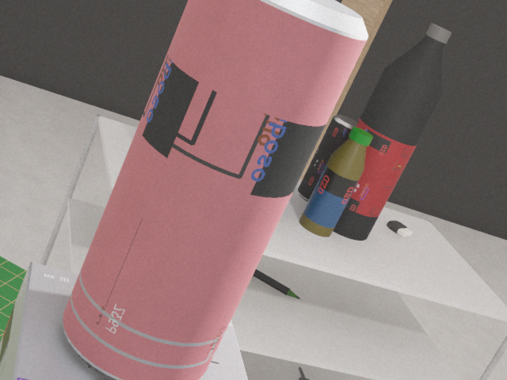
(1) Tell me how far into the scene the spot at (x=161, y=6) sits, measured from the camera.
Solution: It's about 129.1 inches away.
(2) Tell me how far into the scene the spot at (x=477, y=328) sits, measured from the camera.
Solution: It's about 116.0 inches away.
(3) Tell me how far into the scene the spot at (x=9, y=320) sits, measured from the camera.
Solution: It's about 11.8 inches away.
(4) Tell me how far into the scene the spot at (x=291, y=321) sits, measured from the camera.
Solution: It's about 43.9 inches away.
